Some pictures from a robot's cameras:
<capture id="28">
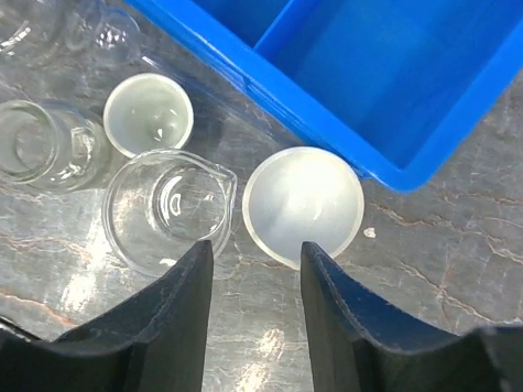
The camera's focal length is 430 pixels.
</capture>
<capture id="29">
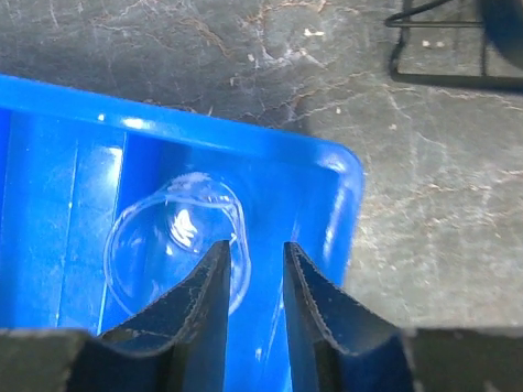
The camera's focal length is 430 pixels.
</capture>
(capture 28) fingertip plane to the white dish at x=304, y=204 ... 66 millimeters.
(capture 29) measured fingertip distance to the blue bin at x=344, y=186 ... 38 millimeters.
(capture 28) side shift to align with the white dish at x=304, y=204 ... Right by 26 millimeters.
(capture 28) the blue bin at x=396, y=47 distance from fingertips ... 167 millimeters.
